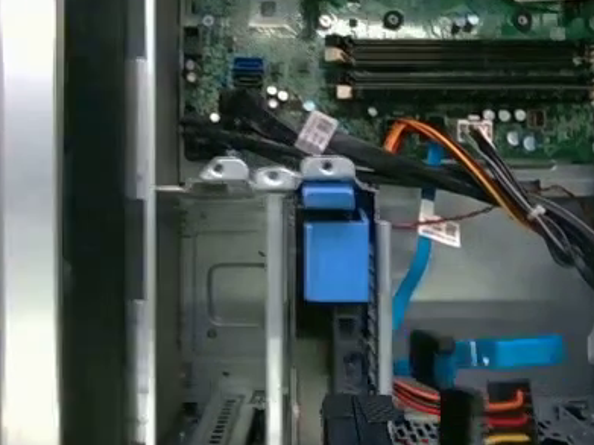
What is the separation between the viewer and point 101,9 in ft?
0.60

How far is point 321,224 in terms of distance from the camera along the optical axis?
20.2 cm

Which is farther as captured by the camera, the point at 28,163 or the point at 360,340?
the point at 28,163

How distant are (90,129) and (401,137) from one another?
174mm

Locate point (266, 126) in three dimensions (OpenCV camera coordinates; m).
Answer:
(-0.014, -0.045, 0.285)

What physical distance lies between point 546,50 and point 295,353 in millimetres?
233

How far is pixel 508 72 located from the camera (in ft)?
1.08

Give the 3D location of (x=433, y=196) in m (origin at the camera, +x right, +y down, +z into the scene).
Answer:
(0.068, -0.013, 0.299)

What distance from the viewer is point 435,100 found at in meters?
0.33

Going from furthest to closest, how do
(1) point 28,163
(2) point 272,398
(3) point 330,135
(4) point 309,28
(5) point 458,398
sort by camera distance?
(1) point 28,163, (4) point 309,28, (3) point 330,135, (2) point 272,398, (5) point 458,398

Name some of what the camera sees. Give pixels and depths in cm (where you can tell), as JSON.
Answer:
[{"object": "blue flat cable", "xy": [418, 274]}, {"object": "disk", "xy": [333, 261], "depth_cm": 20.2}, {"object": "coloured wires", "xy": [492, 409]}]

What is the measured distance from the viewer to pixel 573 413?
349mm

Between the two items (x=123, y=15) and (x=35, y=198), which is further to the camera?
(x=35, y=198)

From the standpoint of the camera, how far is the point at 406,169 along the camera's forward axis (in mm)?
280

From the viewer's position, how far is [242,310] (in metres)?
0.36

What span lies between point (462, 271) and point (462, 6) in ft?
0.51

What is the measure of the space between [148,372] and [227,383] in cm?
17.3

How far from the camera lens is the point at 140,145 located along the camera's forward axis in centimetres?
19.1
